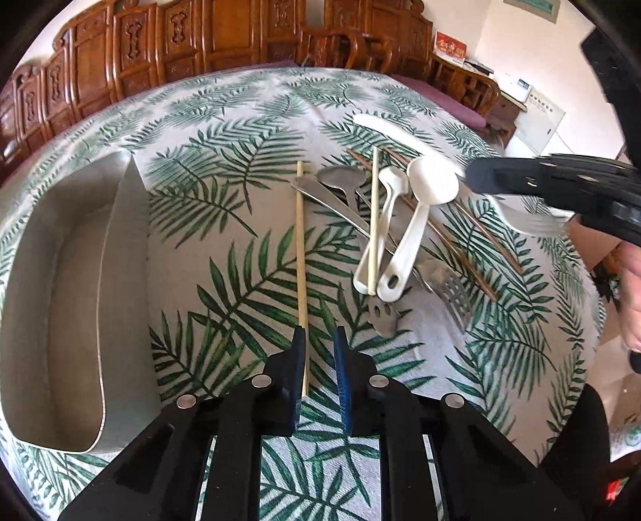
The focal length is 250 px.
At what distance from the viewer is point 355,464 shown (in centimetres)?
10.1

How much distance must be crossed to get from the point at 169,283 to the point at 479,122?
1.276 metres

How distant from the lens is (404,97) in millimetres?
415

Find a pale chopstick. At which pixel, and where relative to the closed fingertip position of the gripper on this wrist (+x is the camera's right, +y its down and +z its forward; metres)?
[300, 257], offset (-0.013, -0.045, 0.033)

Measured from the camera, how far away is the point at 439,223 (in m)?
0.202

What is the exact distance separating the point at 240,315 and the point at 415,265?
0.412ft

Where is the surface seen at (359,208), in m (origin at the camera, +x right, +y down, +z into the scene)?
(0.032, -0.052, 0.191)

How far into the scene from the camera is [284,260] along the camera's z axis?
16.1 cm

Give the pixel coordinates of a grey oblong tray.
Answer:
[51, 281]

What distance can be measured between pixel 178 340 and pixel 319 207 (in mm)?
140

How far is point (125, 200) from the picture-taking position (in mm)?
115

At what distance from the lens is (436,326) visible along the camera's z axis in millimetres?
149

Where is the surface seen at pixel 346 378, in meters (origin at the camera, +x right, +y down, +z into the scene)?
(0.009, 0.038, 0.082)

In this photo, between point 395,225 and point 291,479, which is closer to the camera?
point 291,479

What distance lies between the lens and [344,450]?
105 mm

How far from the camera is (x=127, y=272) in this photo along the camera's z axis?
0.351 ft

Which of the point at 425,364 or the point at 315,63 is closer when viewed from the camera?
the point at 425,364

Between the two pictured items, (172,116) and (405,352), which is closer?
(405,352)

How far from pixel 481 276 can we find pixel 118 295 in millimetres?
252
